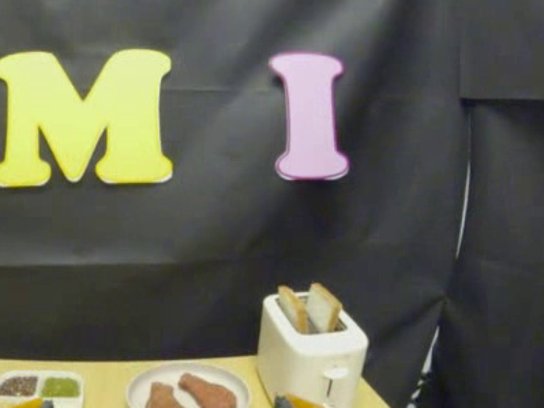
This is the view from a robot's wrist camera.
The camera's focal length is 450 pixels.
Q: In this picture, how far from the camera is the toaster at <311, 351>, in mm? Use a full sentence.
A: The distance from the camera to the toaster at <311, 351> is 586 mm.
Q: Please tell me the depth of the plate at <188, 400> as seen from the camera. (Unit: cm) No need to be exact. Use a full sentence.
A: The range from the camera to the plate at <188, 400> is 64 cm.
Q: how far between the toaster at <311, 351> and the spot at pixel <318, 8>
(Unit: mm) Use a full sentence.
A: As the crow flies, the toaster at <311, 351> to the spot at pixel <318, 8> is 861 mm.
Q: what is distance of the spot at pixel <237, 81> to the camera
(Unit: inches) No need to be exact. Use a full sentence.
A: In this image, the depth of the spot at pixel <237, 81> is roughly 36 in.
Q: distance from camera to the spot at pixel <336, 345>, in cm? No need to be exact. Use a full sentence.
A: From the lens, the spot at pixel <336, 345> is about 60 cm away.
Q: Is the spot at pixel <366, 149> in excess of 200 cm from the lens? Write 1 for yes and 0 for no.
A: 0
